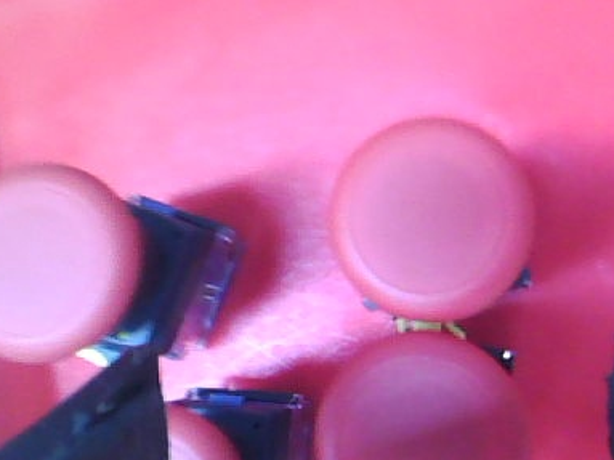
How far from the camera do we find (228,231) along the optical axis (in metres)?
0.212

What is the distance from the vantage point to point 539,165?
0.214m

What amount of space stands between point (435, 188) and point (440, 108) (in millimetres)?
86

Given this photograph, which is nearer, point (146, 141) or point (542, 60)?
point (542, 60)

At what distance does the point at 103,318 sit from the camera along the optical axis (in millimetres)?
155

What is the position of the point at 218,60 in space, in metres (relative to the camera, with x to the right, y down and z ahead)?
(-0.026, -0.051, 0.237)

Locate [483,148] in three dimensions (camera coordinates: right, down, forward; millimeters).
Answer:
(32, -15, 141)

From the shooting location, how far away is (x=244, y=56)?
236mm

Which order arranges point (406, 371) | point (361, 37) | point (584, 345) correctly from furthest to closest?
point (361, 37)
point (584, 345)
point (406, 371)

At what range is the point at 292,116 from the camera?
9.08 inches

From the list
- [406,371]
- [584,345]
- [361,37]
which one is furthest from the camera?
[361,37]

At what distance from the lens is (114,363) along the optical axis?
0.110m

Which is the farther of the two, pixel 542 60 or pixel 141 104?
pixel 141 104

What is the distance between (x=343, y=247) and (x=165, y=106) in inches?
4.45

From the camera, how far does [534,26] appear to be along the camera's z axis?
0.219 meters

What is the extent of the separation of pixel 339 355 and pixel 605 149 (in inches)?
3.66

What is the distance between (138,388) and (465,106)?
0.144m

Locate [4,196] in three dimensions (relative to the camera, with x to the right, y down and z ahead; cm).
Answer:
(-5.7, -0.7, 15.8)

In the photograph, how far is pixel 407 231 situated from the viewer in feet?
0.464

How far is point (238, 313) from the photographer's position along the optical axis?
22.7 centimetres

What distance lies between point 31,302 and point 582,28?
159mm

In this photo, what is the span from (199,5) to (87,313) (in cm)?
12.0
